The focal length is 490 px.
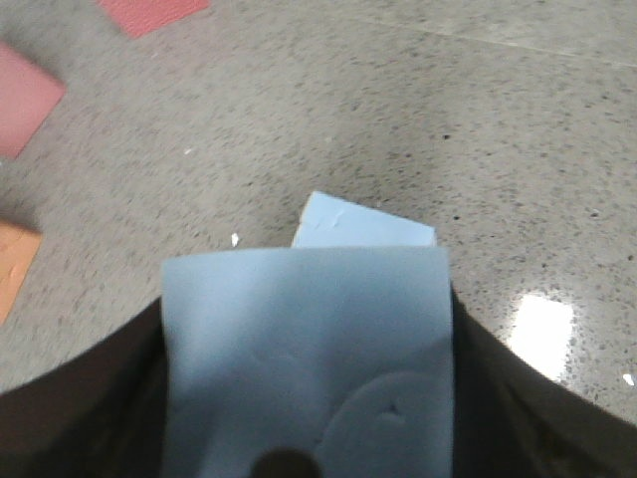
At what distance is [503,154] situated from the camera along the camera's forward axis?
0.268 meters

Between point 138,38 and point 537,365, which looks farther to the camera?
point 138,38

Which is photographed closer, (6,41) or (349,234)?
(349,234)

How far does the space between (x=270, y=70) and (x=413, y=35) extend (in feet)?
0.301

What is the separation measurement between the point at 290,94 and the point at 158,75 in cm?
9.7

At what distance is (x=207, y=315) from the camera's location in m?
0.092

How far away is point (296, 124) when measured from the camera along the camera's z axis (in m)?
0.302

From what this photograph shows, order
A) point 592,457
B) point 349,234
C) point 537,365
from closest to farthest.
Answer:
point 592,457, point 349,234, point 537,365

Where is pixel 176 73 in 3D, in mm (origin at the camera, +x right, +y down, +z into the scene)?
(-96, -97, 331)

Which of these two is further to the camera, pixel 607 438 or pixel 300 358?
pixel 300 358

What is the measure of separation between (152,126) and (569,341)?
0.905 ft

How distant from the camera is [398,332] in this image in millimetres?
92

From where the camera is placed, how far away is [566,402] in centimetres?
7.3

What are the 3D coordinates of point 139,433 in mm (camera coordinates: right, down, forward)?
(-30, 36, 83)

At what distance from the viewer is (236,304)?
0.092 m

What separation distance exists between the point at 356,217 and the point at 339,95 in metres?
0.112

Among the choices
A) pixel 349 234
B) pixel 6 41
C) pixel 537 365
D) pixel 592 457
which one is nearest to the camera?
pixel 592 457

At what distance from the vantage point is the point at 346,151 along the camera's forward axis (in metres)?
0.290

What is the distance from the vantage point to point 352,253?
9.3 cm

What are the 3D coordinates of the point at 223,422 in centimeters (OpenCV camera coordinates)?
(-1.7, 3.7, 8.9)

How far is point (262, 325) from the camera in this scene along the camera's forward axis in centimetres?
9.1

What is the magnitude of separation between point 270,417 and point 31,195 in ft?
1.029

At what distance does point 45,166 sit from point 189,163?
108 millimetres
